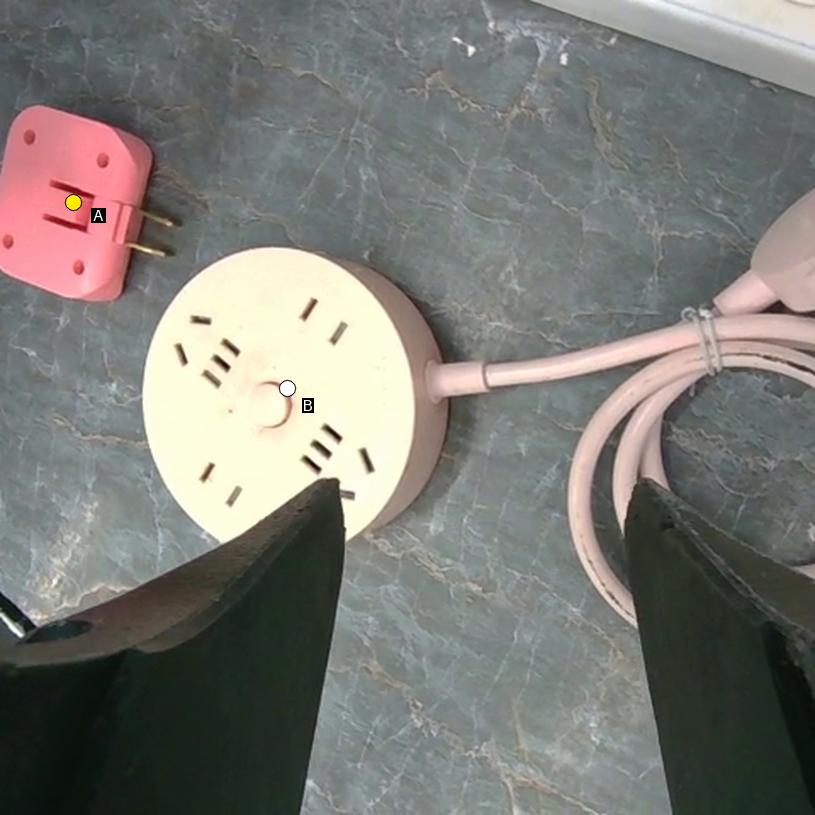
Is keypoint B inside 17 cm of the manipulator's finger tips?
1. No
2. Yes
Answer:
2
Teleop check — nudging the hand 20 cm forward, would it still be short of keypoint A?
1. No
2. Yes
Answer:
1
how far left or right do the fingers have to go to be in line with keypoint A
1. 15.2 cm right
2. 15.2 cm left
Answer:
2
